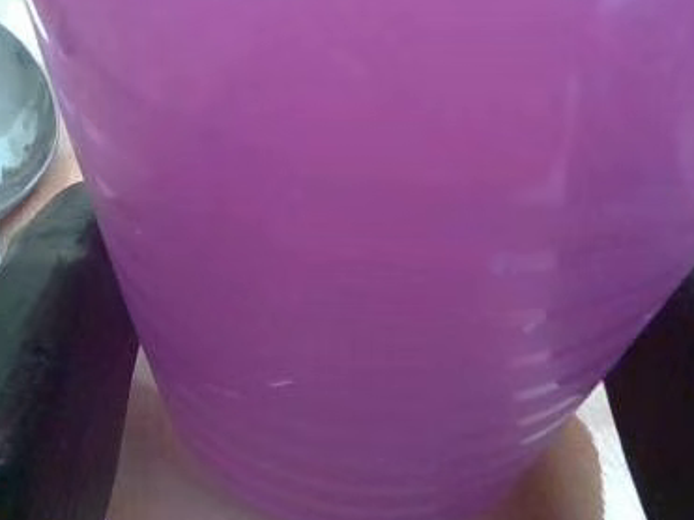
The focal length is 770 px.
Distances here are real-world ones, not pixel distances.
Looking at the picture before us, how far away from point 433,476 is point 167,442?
35 millimetres

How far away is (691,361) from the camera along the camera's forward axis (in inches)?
2.85

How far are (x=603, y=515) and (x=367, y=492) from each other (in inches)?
1.21

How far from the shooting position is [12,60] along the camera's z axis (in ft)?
0.42

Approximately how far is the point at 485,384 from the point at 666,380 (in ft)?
0.07

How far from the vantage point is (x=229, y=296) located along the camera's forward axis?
0.203 ft

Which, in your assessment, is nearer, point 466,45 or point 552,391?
point 466,45

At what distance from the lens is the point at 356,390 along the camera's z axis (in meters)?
0.07

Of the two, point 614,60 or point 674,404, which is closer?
point 614,60

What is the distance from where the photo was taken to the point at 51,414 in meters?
0.06

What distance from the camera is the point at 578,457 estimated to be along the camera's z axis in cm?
10.0

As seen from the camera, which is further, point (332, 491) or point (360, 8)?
point (332, 491)

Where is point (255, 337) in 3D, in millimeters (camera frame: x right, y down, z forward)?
(-8, 6, 64)

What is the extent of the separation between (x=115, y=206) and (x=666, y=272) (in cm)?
5.0

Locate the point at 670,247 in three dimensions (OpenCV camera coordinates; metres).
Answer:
(0.028, -0.001, 0.068)

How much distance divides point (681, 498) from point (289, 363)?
41 mm

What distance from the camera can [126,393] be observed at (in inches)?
3.44

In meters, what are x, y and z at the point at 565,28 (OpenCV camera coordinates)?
(0.016, -0.017, 0.053)

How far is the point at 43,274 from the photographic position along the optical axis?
2.70 inches

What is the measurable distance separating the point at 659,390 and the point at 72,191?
0.07 metres

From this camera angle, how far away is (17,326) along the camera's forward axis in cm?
6.4
